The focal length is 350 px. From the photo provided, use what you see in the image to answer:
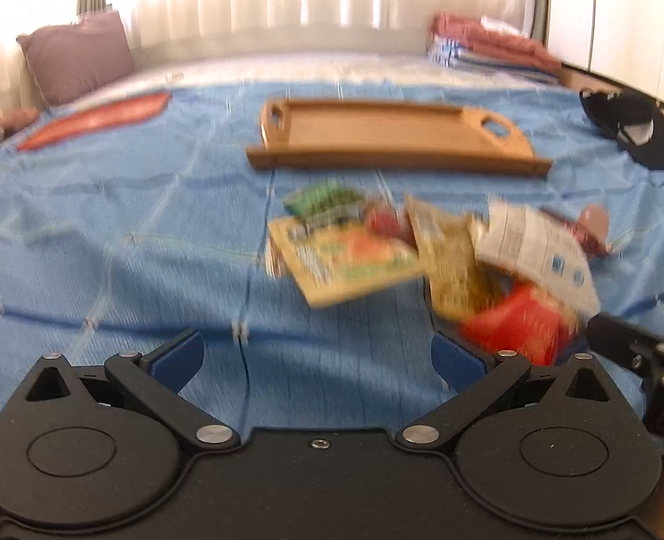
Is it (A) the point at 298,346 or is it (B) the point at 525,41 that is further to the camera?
(B) the point at 525,41

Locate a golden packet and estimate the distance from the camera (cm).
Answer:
(449, 256), 23.0 cm

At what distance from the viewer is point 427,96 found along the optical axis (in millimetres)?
655

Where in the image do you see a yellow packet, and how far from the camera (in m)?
(350,261), 0.190 m

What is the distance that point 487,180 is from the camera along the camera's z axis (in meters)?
0.37

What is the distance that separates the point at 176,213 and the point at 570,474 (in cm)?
31.0

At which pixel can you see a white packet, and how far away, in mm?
(534, 252), 198 mm

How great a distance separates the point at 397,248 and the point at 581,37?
5.422ft

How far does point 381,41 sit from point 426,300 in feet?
5.61

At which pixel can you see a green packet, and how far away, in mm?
(322, 200), 264 mm

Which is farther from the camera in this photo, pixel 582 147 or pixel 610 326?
pixel 582 147

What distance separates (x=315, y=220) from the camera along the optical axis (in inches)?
9.70

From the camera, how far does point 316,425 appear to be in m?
0.15

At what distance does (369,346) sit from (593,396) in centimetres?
12.6

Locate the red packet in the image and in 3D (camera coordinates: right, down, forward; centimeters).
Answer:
(515, 327), at (9.2, 3.0, 15.7)

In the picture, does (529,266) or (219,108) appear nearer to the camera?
(529,266)

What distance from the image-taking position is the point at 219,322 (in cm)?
18.4

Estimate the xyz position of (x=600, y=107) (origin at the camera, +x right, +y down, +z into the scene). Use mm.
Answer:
(656, -374, 595)

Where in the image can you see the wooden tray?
[393,138]

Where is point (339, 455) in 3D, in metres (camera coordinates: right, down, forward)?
(0.001, 0.033, 0.057)

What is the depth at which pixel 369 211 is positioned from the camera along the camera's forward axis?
0.822 ft

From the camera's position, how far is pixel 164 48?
1.37 meters

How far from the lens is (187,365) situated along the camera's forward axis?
0.12 meters
